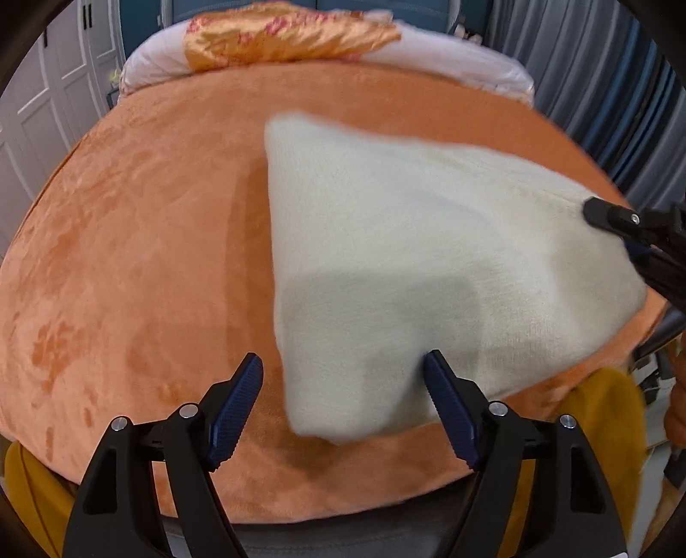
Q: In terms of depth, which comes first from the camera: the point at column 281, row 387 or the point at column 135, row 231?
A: The point at column 281, row 387.
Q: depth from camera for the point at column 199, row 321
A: Approx. 0.167 meters.
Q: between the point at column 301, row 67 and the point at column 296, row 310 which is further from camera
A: The point at column 301, row 67.
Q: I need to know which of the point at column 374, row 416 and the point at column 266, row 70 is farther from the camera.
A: The point at column 266, row 70.
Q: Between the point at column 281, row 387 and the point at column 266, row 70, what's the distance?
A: Approx. 0.798 meters.
